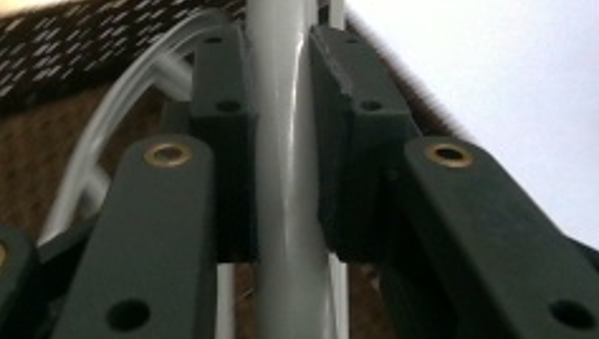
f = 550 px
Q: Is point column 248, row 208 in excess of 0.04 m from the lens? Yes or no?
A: Yes.
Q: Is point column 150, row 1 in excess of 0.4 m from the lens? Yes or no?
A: No.
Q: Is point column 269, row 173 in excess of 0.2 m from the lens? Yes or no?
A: No.
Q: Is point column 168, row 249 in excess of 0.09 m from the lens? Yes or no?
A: No.
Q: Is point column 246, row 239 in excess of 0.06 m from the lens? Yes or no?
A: Yes.
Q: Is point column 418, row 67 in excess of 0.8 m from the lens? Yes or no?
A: No.
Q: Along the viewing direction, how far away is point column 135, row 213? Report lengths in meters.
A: Depth: 0.07 m.
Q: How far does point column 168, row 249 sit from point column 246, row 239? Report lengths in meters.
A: That's roughly 0.03 m.
